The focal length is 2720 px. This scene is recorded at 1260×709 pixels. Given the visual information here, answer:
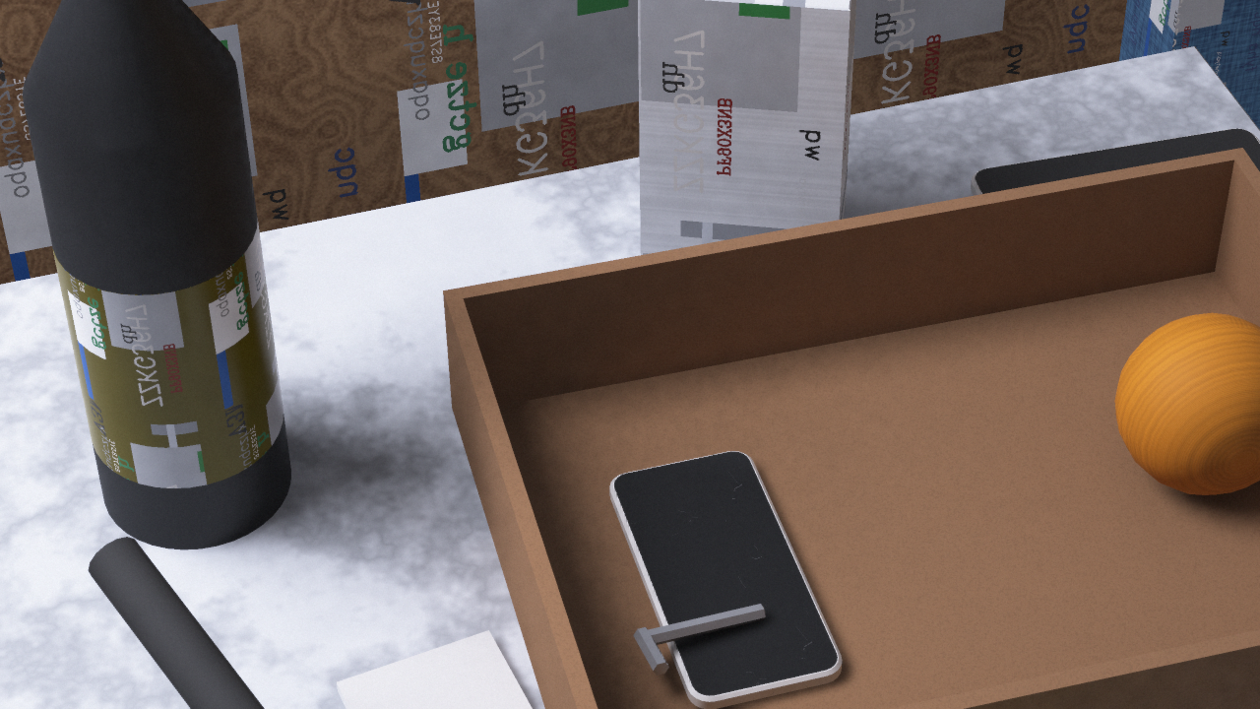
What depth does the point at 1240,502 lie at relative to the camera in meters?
1.254

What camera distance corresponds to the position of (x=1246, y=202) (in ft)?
4.332

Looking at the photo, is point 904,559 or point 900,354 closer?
point 904,559

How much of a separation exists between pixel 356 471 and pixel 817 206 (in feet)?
0.871

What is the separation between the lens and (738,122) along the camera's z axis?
132.1 centimetres

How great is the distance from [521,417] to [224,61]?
26.5 centimetres

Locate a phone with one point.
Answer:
(720, 564)

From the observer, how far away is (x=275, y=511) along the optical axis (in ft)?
4.134

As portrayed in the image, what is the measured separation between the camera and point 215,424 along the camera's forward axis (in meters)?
1.198

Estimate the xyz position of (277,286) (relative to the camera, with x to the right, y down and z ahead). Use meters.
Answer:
(-0.179, -0.035, 1.379)

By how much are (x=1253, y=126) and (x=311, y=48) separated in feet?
1.674

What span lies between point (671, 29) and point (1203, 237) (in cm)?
29.0

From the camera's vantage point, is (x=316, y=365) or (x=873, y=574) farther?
(x=316, y=365)

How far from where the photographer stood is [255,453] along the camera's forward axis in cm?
122.6

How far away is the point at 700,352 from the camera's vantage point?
1319 millimetres

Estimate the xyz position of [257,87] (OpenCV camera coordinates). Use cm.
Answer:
(-20.2, -14.5, 147.8)

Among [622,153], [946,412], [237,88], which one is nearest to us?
[237,88]

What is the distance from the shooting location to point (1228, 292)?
1361 millimetres
